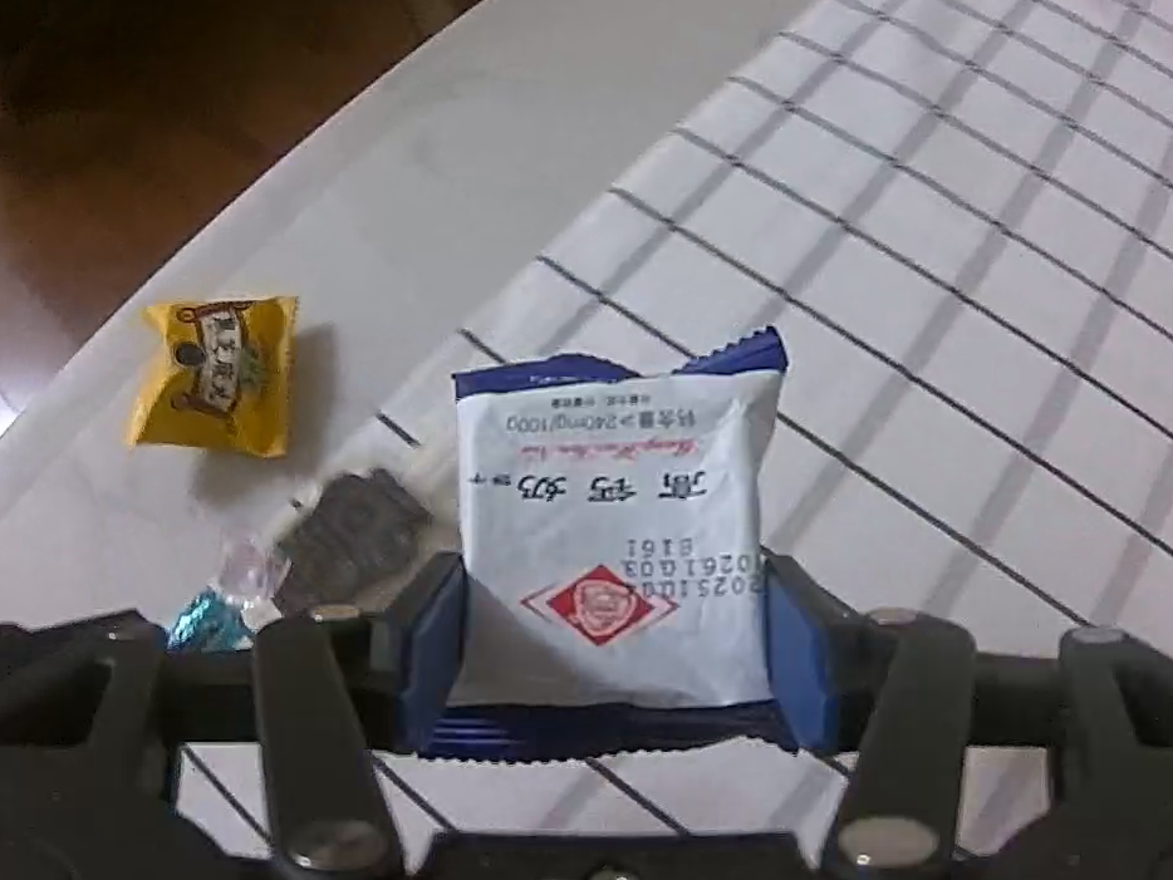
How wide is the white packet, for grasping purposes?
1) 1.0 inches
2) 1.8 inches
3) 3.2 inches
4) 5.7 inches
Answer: 2
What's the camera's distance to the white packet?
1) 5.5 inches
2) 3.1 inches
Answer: 1
